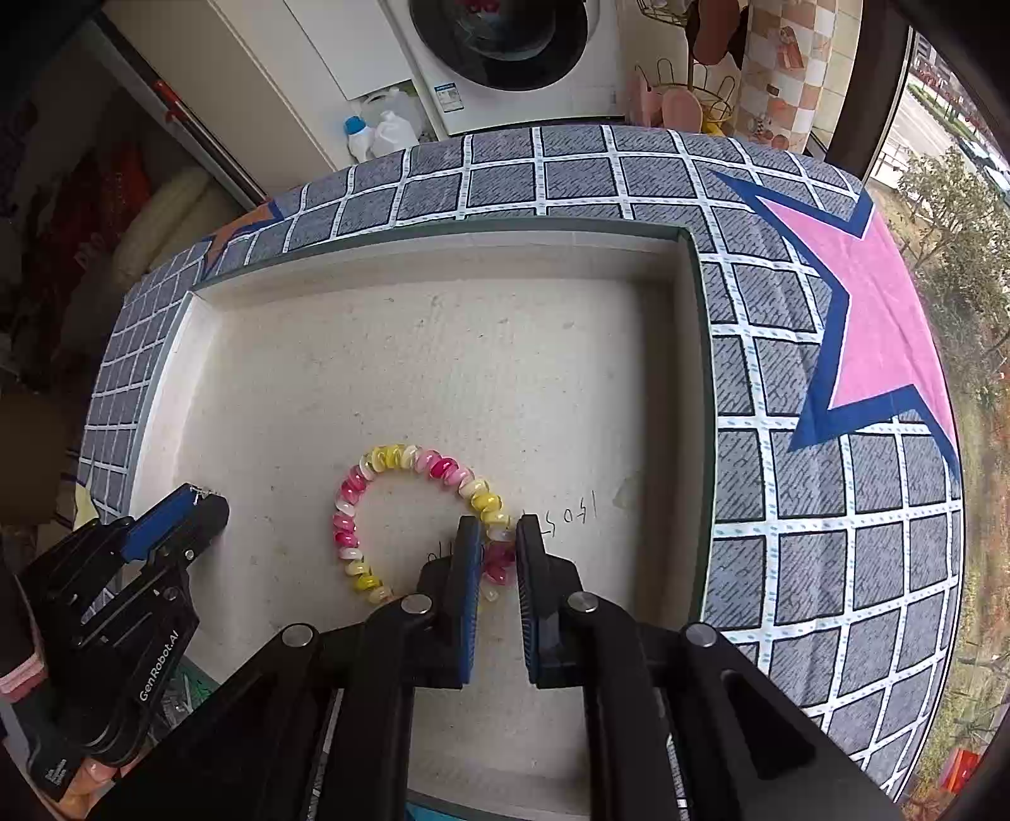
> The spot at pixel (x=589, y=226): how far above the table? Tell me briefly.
Its height is 1.2in.
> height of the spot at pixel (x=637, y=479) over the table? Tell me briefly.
It's 0.0in up.
